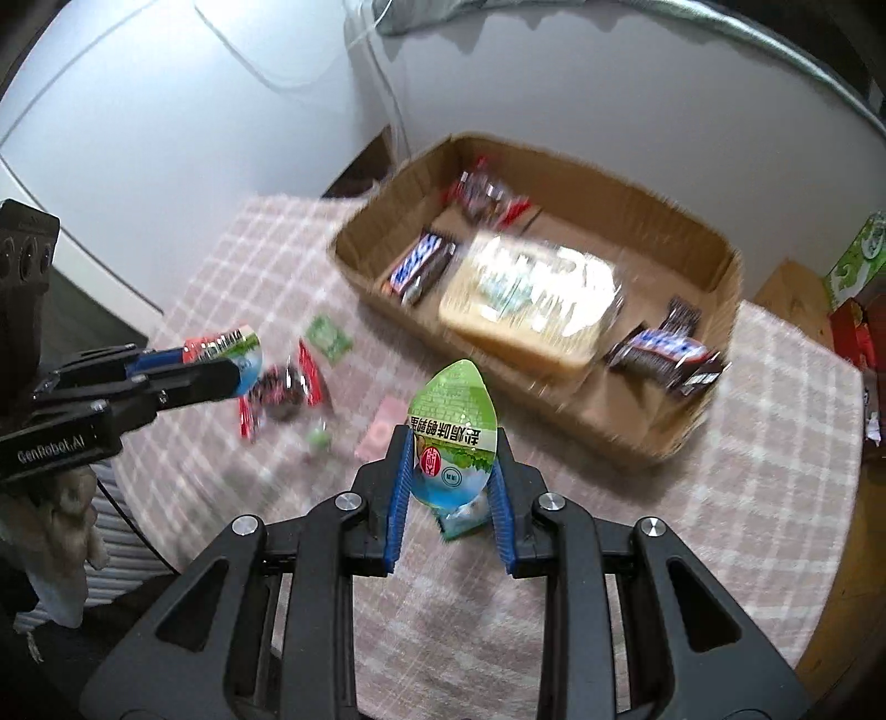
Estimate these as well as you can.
A gripper closing on the green snack packet @ 453,423 needs an opening of about 3 centimeters.
Between the cardboard box @ 665,253 and the green snack packet @ 453,423, the more distant from the lens is the cardboard box.
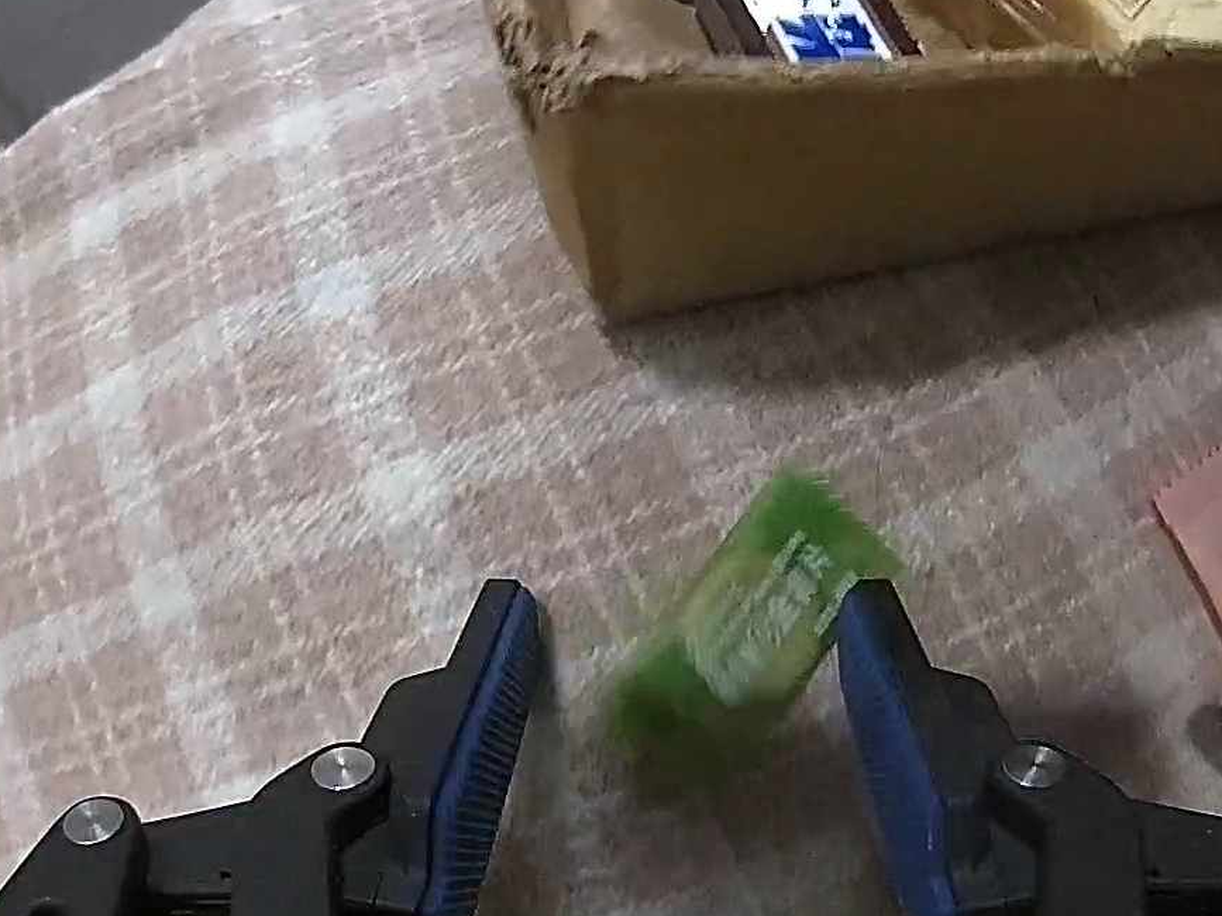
A gripper closing on the green packet @ 740,640 needs an opening of about 2 centimeters.
Between the cardboard box @ 692,176 and the pink sachet @ 1217,520, the more distant from the lens is the pink sachet.
